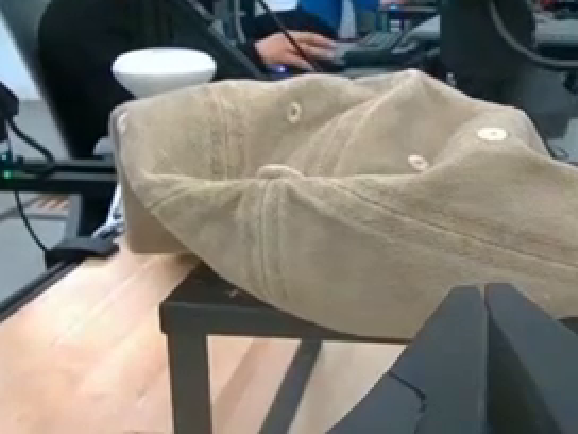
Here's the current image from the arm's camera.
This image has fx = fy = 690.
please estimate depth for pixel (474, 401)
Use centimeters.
Its depth is about 6.6 cm.
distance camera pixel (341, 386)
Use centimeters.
Approximately 43.9 cm.
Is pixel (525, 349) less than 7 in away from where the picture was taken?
Yes.
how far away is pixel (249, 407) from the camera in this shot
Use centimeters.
42.9 cm or so.
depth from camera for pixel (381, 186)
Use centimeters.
Somewhere near 21.0 cm.
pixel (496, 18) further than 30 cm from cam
Yes.
